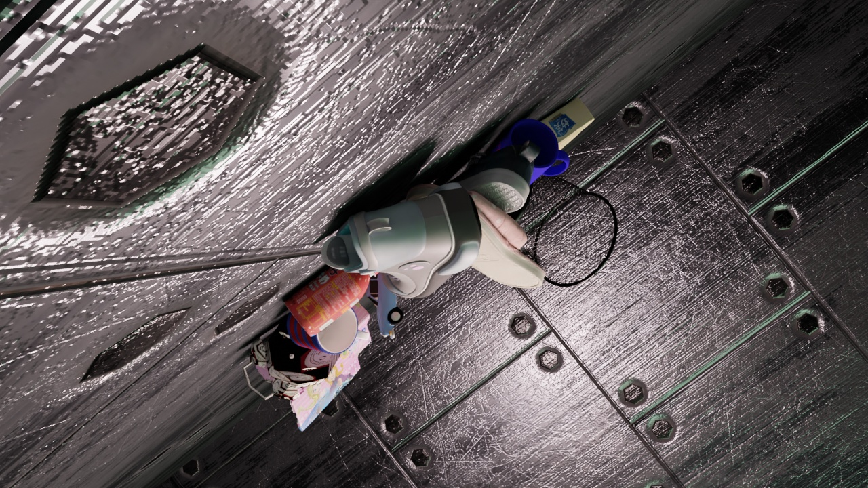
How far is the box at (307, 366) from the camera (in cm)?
110.3
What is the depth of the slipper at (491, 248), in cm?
83.5
